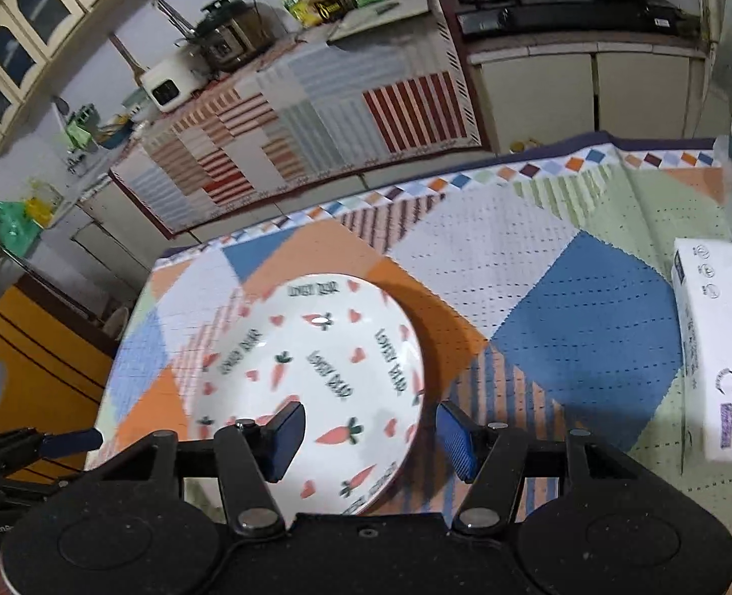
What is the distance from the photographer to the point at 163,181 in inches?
50.73

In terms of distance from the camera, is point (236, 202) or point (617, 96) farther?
point (236, 202)

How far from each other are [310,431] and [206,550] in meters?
0.221

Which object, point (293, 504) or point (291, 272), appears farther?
point (291, 272)

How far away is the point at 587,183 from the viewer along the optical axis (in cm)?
27.9

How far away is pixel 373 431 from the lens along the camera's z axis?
23.6 centimetres

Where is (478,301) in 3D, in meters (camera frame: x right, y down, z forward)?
(0.081, 0.002, 0.266)

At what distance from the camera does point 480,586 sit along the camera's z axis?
0.040 metres

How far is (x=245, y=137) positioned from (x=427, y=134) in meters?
0.580

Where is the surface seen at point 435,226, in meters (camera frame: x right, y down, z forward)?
(0.061, -0.063, 0.324)

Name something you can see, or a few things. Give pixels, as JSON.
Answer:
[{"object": "white tissue pack", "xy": [725, 359]}]

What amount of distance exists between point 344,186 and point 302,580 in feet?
4.272

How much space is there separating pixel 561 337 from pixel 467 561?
213 millimetres

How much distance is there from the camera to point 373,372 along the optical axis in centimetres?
26.0

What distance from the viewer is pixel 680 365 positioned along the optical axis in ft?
0.569

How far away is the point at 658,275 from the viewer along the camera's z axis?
8.26 inches

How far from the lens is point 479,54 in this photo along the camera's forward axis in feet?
2.668
